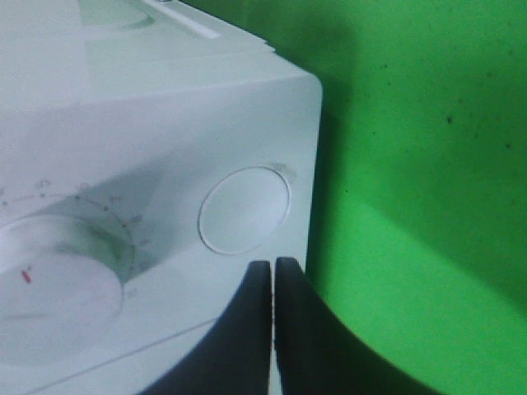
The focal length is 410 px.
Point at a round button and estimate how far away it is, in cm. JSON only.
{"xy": [244, 210], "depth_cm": 13.9}
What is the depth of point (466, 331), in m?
0.121
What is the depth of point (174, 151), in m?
0.118
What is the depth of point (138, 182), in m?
0.117
